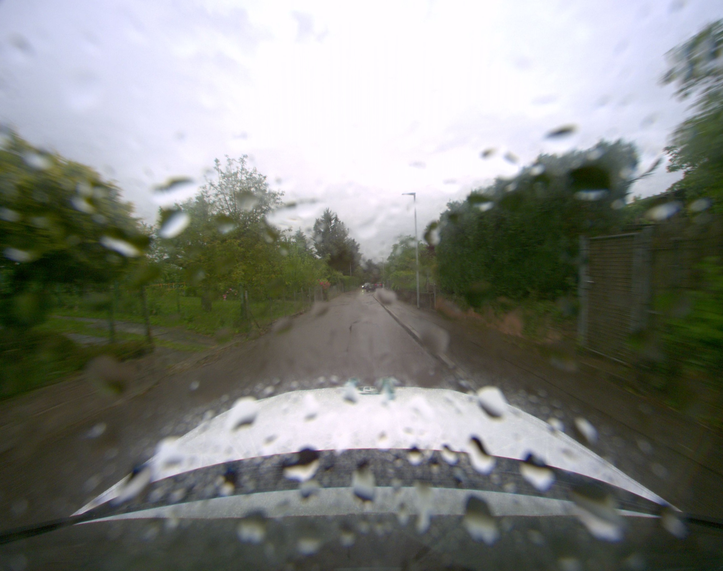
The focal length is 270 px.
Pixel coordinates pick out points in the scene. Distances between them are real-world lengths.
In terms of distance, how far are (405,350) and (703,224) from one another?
15.8ft

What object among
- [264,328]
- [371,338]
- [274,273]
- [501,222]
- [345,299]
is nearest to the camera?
[501,222]

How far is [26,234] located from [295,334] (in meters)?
6.21

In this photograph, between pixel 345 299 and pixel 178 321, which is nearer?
pixel 178 321

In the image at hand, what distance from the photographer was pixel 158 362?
14.2ft

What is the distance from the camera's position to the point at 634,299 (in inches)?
134

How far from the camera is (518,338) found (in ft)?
18.3

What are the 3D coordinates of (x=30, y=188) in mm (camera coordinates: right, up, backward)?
(-3013, 847, -2426)

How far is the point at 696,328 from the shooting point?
2.51 meters

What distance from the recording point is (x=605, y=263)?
3.79 metres

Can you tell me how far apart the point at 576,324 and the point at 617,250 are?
1.28 meters

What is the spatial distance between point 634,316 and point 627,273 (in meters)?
0.54

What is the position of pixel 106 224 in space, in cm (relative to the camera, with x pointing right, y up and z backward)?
(-305, 69, -318)

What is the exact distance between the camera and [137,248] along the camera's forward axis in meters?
3.57

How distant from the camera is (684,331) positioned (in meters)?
2.58

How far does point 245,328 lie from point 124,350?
405 cm

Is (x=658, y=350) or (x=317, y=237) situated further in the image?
(x=317, y=237)

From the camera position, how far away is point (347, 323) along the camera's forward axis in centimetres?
1091

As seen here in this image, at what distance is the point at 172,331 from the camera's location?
7.23m

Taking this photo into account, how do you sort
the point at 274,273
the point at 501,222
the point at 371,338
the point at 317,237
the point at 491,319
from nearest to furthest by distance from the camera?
1. the point at 501,222
2. the point at 491,319
3. the point at 371,338
4. the point at 274,273
5. the point at 317,237

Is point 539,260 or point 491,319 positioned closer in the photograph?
point 539,260

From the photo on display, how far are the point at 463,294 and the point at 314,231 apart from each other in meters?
55.2

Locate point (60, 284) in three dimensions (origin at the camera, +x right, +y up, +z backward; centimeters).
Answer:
(-358, 0, -316)
